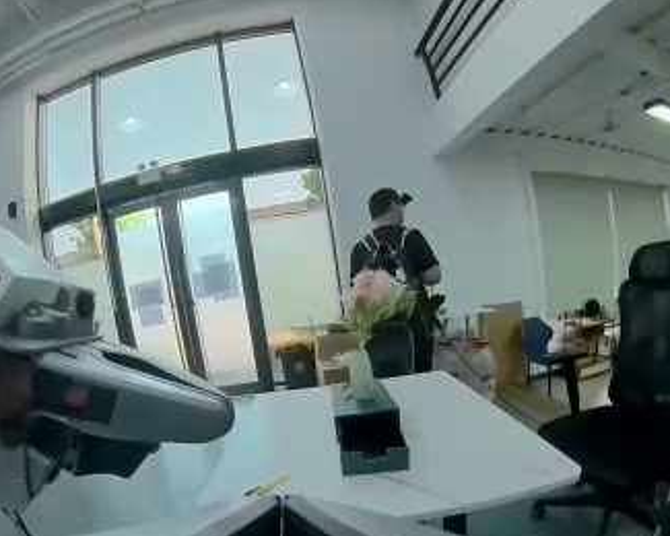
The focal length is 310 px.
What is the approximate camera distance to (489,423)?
2.133ft

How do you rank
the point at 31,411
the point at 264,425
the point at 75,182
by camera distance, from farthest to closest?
the point at 75,182, the point at 264,425, the point at 31,411

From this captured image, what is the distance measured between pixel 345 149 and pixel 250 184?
1.109 m

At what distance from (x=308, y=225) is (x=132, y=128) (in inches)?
97.53

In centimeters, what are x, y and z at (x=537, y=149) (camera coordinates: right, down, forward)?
(248.2, -154.1, 366.2)

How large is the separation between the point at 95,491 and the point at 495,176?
16.013ft

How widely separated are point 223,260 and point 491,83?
9.915ft

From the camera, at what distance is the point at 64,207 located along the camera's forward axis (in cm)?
310.5

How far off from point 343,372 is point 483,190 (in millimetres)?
2604

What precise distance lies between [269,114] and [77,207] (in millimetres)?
2562

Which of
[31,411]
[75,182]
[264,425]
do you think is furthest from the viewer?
[75,182]

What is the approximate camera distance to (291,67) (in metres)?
3.671

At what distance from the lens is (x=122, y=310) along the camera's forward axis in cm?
312.7

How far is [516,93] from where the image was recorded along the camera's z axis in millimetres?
2262

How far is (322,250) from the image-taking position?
3.583 meters

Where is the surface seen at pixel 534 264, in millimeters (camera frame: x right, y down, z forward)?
(2391, -125, 3571)

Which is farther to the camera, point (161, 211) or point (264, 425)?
point (161, 211)

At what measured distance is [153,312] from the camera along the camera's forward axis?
3.218 meters

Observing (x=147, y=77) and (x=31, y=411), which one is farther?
(x=147, y=77)

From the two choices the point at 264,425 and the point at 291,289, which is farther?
the point at 291,289

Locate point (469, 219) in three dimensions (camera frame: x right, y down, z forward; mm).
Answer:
(1476, -567, 3479)

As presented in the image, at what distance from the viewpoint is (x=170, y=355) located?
10.497ft

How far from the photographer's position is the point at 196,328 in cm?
327.8
